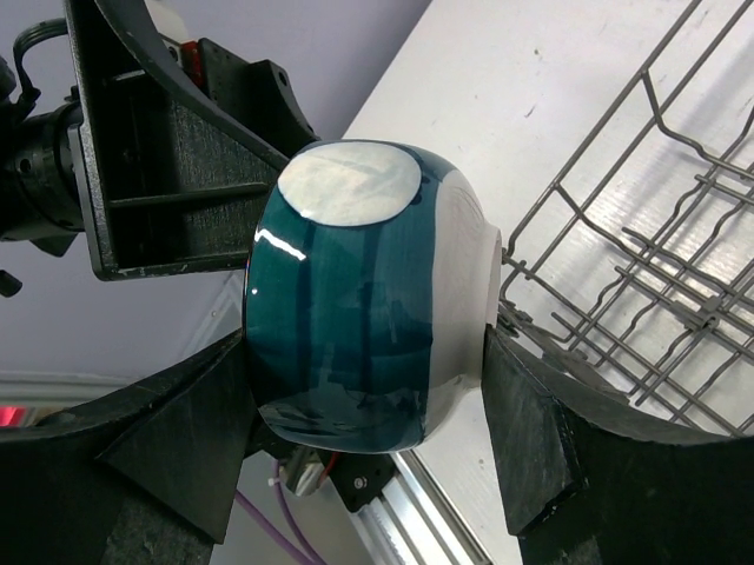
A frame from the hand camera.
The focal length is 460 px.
- Farther one, the dish rack or the blue mug?
- the dish rack
- Width of the blue mug please. Give it in cm.
- 7.9 cm
